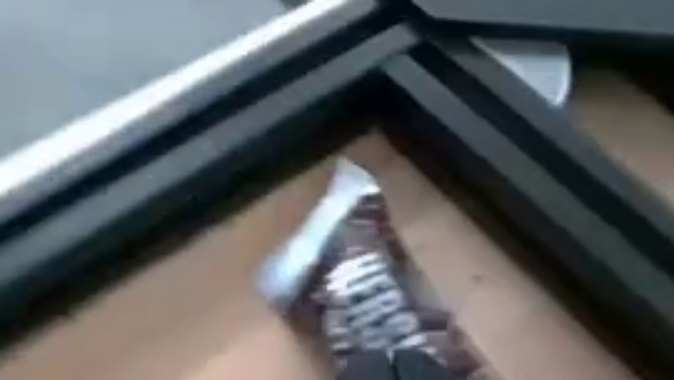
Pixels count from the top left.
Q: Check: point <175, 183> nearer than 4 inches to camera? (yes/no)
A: No
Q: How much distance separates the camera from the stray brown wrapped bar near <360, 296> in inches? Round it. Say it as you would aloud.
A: Five inches
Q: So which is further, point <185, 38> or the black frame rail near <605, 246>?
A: Point <185, 38>
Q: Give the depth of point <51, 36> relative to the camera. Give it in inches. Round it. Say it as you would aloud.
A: Fifty-eight inches
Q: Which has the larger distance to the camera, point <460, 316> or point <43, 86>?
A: Point <43, 86>
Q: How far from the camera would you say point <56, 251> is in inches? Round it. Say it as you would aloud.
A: Six inches
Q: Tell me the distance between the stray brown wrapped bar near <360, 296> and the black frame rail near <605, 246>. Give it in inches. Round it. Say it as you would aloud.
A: Two inches
